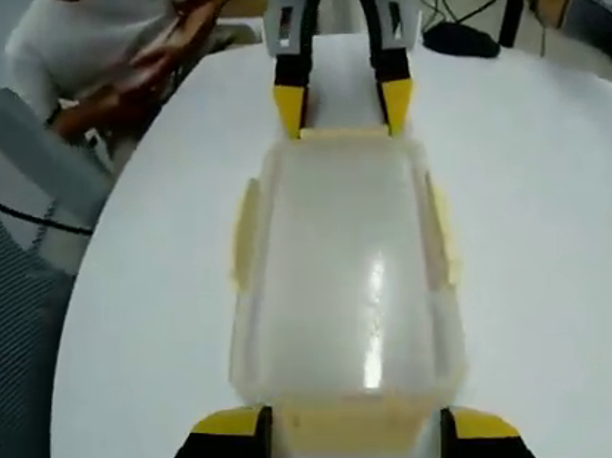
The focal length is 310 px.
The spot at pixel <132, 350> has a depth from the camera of 15.5 cm.
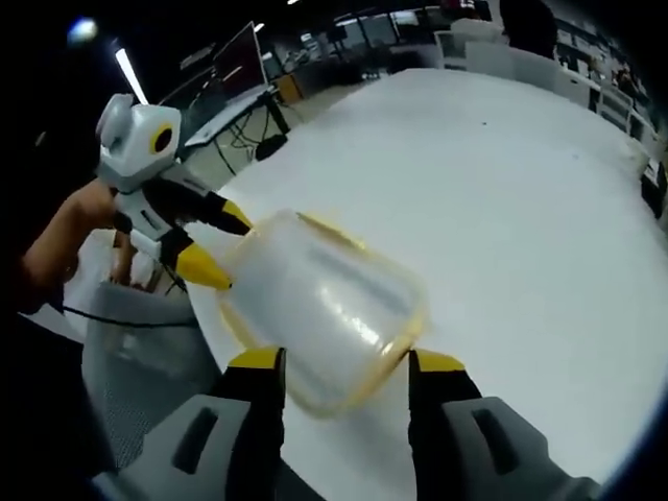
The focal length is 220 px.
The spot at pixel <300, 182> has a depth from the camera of 36.8 cm.
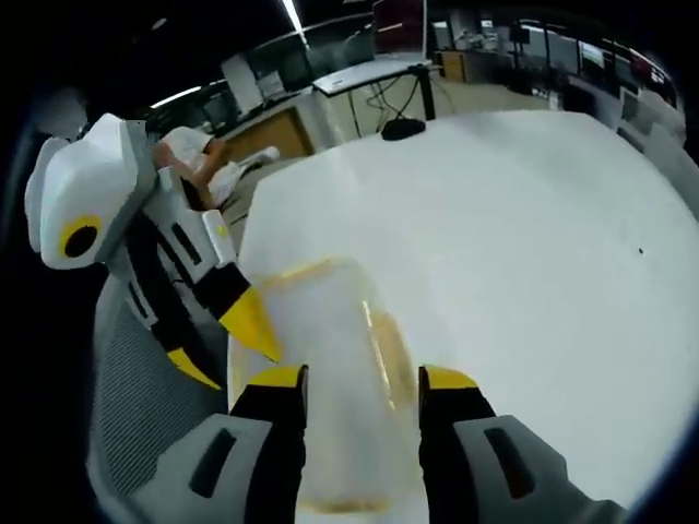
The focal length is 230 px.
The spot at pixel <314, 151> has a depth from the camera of 199.0 cm.
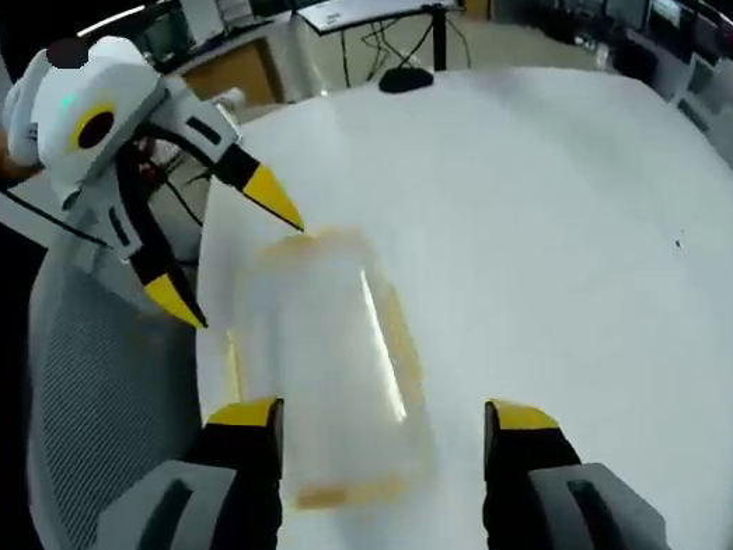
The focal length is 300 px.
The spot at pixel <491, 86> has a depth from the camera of 43.0 cm.
